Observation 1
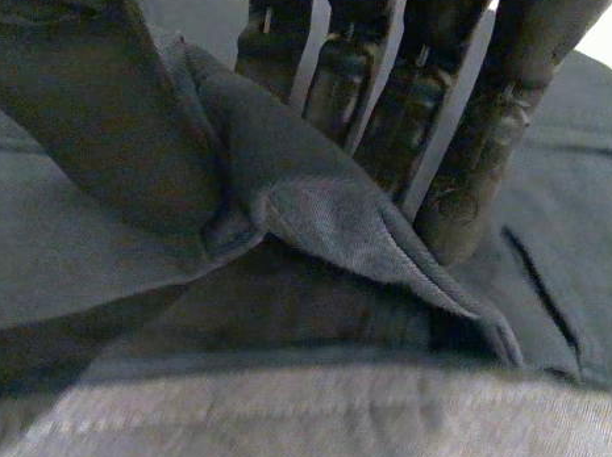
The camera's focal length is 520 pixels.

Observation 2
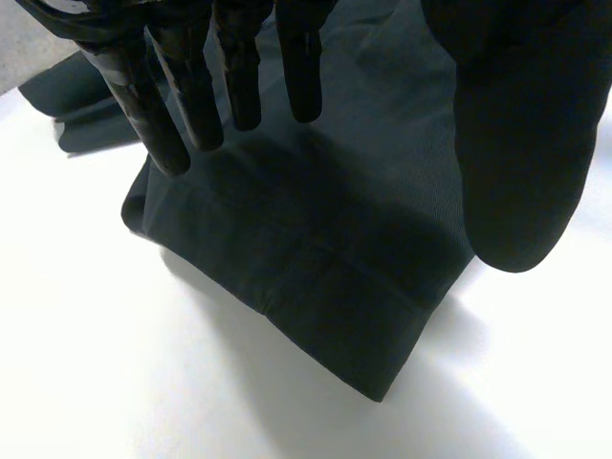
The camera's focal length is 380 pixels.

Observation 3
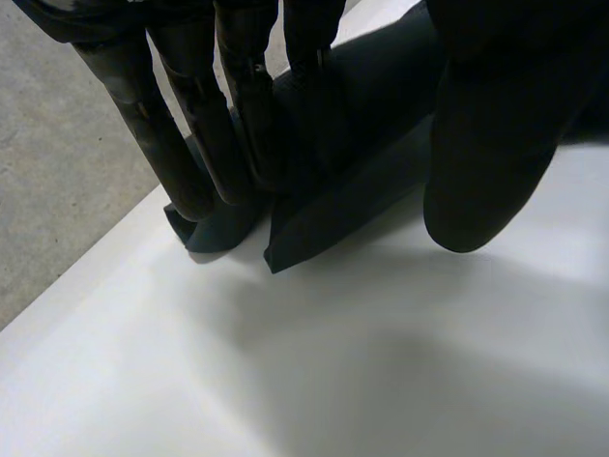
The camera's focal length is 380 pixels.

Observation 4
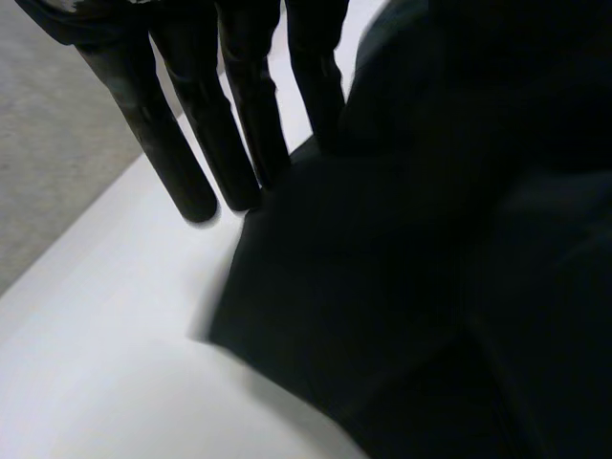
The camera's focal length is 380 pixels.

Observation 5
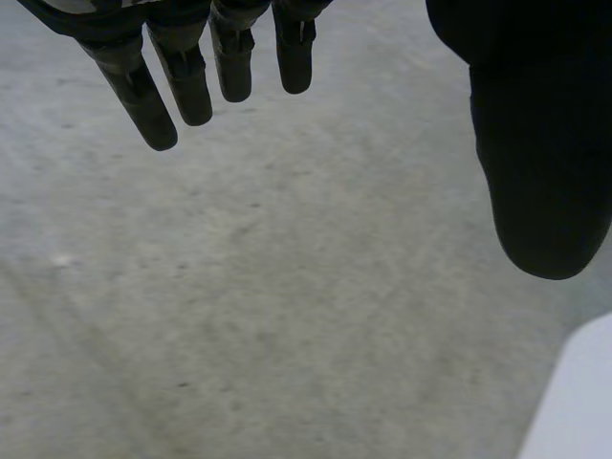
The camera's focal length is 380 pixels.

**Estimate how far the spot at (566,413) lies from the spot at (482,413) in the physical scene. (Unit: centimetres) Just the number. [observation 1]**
4.6

